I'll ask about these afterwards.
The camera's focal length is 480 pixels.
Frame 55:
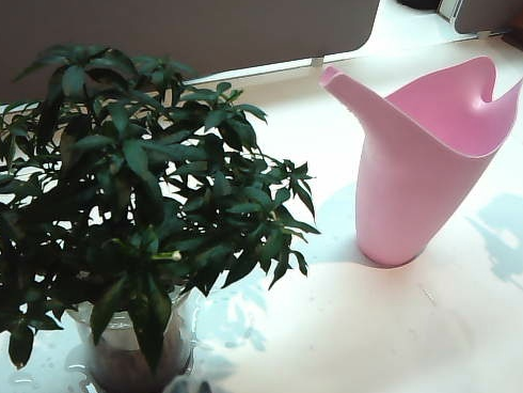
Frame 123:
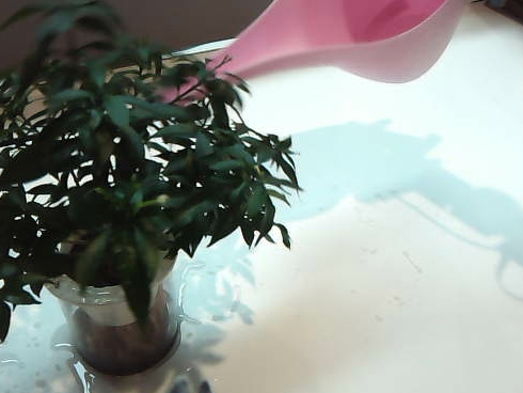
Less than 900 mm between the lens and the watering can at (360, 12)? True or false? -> True
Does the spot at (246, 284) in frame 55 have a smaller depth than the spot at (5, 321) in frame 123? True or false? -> False
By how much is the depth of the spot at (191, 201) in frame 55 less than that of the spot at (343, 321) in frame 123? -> 241 mm
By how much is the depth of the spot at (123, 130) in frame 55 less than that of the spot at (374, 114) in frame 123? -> 534 mm
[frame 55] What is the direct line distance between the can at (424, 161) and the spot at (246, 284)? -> 237 mm
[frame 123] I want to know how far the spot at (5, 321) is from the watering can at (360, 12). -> 371 mm
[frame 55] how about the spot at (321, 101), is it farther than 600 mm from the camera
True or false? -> True
